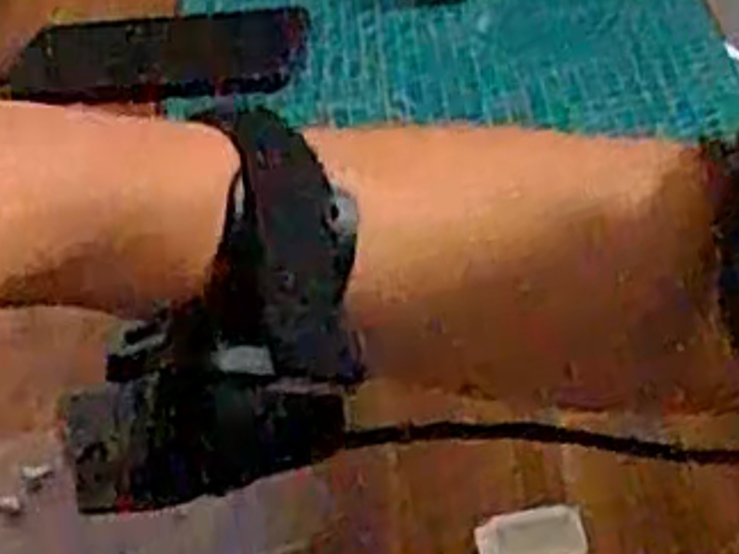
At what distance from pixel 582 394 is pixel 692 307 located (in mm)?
44

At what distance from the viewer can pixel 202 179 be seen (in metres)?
0.327

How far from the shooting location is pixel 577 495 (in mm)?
481

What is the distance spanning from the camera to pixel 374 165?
0.372 metres

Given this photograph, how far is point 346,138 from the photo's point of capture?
37.2 centimetres

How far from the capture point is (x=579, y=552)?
476 millimetres

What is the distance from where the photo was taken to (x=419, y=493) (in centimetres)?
47.6

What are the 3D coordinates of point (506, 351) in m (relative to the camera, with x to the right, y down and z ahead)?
(0.040, 0.021, 0.407)

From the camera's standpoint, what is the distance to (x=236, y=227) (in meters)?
0.335

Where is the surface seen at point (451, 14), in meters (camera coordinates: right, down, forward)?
(0.048, -0.153, 0.811)

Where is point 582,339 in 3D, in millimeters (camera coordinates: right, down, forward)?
(62, 18, 409)

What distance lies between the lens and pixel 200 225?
33.0 cm

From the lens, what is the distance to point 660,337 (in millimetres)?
415
